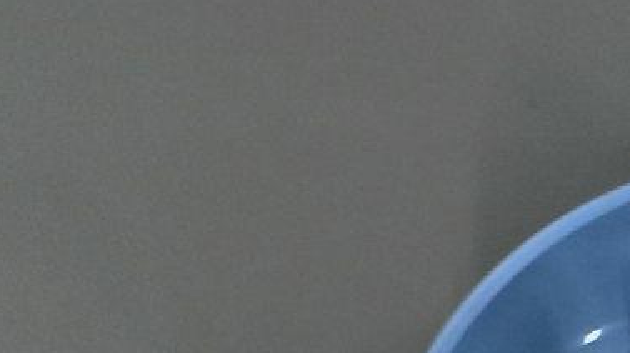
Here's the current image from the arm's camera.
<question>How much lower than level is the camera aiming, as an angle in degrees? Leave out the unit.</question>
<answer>87</answer>
